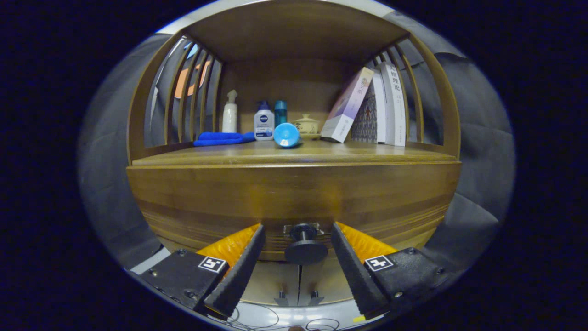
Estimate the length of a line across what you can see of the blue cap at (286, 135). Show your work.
Actual size ≈ 3.1 cm
Edge pixels: (273, 135), (299, 135)
Apparent size = 299 - 273 = 26 px
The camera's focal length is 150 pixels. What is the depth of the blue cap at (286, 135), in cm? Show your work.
Distance from the camera = focal length × actual size / apparent size = 150 × 3.1 / 26 = 17.9 cm
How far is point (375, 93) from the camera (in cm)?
28.7
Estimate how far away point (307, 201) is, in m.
0.132
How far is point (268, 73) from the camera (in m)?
0.405
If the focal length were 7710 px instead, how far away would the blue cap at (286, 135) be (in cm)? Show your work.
Distance from the camera = focal length × actual size / apparent size = 7710 × 3.1 / 26 = 919.3 cm
